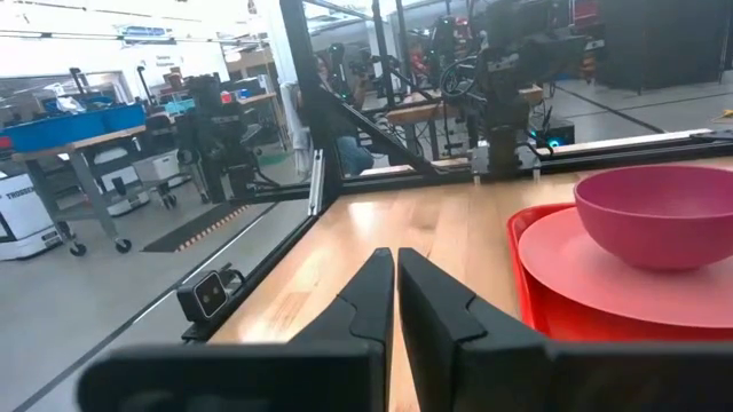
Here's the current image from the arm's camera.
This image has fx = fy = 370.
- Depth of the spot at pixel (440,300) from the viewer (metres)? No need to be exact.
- about 0.07 metres
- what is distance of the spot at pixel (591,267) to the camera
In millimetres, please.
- about 393 millimetres
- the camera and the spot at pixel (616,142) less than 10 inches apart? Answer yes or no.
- no
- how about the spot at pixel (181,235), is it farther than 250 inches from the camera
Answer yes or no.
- no
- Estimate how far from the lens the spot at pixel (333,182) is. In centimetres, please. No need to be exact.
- about 84 centimetres
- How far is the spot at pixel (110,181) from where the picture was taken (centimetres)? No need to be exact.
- about 366 centimetres
